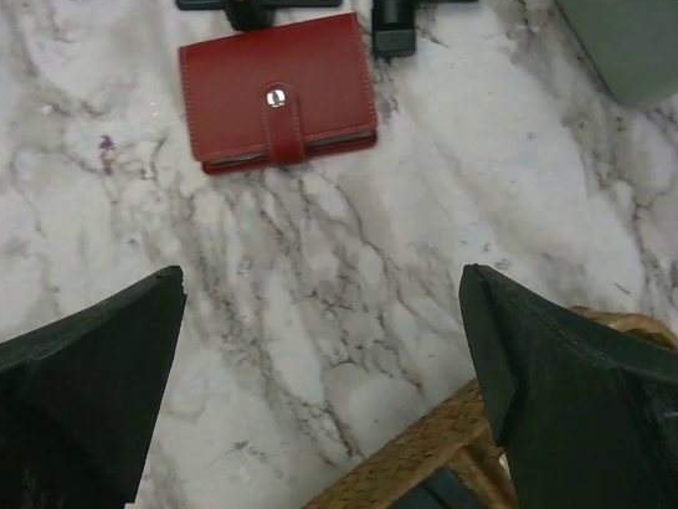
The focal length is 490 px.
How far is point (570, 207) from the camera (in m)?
0.270
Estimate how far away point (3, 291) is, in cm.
29.0
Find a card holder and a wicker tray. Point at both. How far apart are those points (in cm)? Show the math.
Card holder: at (280, 96), depth ≈ 26.5 cm
Wicker tray: at (453, 437), depth ≈ 20.7 cm
Offset across the image ≈ 17.9 cm
Depth offset = 26.5 − 20.7 = 5.8 cm
Total distance = √(offset across the image² + depth offset²) = √(17.9² + 5.8²) = 18.8 cm
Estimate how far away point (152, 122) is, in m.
0.294
